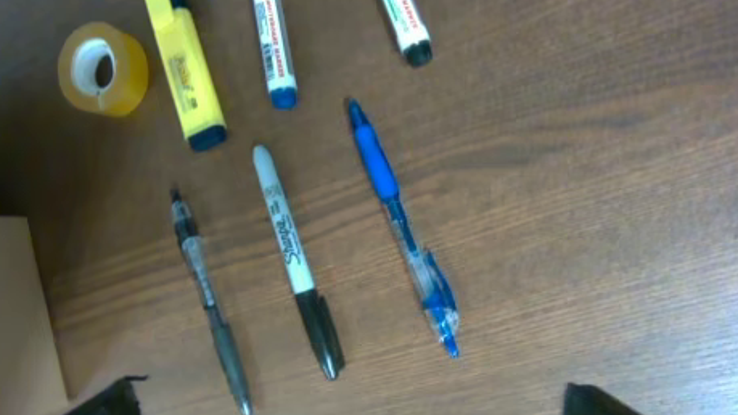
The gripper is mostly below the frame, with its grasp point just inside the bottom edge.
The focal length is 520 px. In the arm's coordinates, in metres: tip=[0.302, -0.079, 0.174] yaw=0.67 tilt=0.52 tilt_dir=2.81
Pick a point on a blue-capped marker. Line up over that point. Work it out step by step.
Blue-capped marker: pixel (434, 293)
Going straight down, the gripper lands at: (462, 289)
Gap right in the image ≈ -0.013 m
Gap up in the image ≈ -0.002 m
Image right, in the arm's axes = (cos(yaw), sin(yaw)) = (cos(0.67), sin(0.67)) = (0.784, 0.621)
Image up, in the arm's axes = (-sin(yaw), cos(yaw)) = (-0.621, 0.784)
Move = gap right × image right + gap up × image up = -0.013 × (0.784, 0.621) + (-0.002) × (-0.621, 0.784) = (-0.009, -0.010) m
Goal = tip + move = (0.302, -0.079) + (-0.009, -0.010) = (0.293, -0.089) m
Length of the move = √((-0.009)² + (-0.010)²) = 0.013 m
Lined up before moving (within 0.02 m)? 0.013 < 0.02, so yes
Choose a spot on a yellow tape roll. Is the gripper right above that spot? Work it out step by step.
Yellow tape roll: pixel (102, 60)
Going straight down, the gripper lands at: (462, 289)
Gap right in the image ≈ -0.232 m
Gap up in the image ≈ 0.138 m
Image right, in the arm's axes = (cos(yaw), sin(yaw)) = (cos(0.67), sin(0.67)) = (0.784, 0.621)
Image up, in the arm's axes = (-sin(yaw), cos(yaw)) = (-0.621, 0.784)
Move = gap right × image right + gap up × image up = -0.232 × (0.784, 0.621) + 0.138 × (-0.621, 0.784) = (-0.268, -0.036) m
Goal = tip + move = (0.302, -0.079) + (-0.268, -0.036) = (0.034, -0.115) m
Length of the move = √((-0.268)² + (-0.036)²) = 0.270 m
Lined up (within 0.02 m)? 0.270 ≥ 0.02, so no
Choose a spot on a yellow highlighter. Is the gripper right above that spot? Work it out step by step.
Yellow highlighter: pixel (203, 123)
Going straight down, the gripper lands at: (462, 289)
Gap right in the image ≈ -0.148 m
Gap up in the image ≈ 0.090 m
Image right, in the arm's axes = (cos(yaw), sin(yaw)) = (cos(0.67), sin(0.67)) = (0.784, 0.621)
Image up, in the arm's axes = (-sin(yaw), cos(yaw)) = (-0.621, 0.784)
Move = gap right × image right + gap up × image up = -0.148 × (0.784, 0.621) + 0.090 × (-0.621, 0.784) = (-0.172, -0.021) m
Goal = tip + move = (0.302, -0.079) + (-0.172, -0.021) = (0.130, -0.100) m
Length of the move = √((-0.172)² + (-0.021)²) = 0.173 m
Lined up (within 0.02 m)? 0.173 ≥ 0.02, so no
